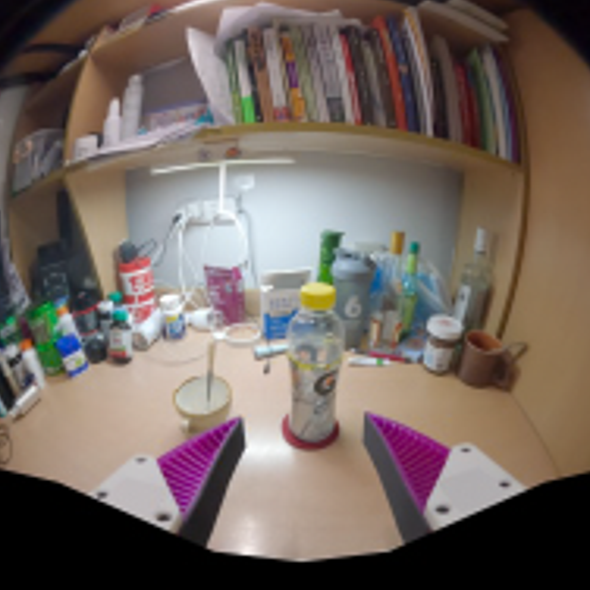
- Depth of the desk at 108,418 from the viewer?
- 14.9 in.
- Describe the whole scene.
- A light wooden desk is crowded with bottles, jars and other small items, mostly along the back and left side, with a cup and a clear bottle standing nearer the front. Above it, a wooden shelf holds a row of books and some papers, and white cables hang against the wall below. Two gripper jaws with purple ridged inner faces come in from the bottom of the view.
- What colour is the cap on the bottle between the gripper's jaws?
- The cap is yellow.
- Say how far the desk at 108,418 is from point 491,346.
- 32.3 in.
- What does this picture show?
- A two-jawed gripper reaches towards a bottle on a cluttered desk with a bookshelf above it.
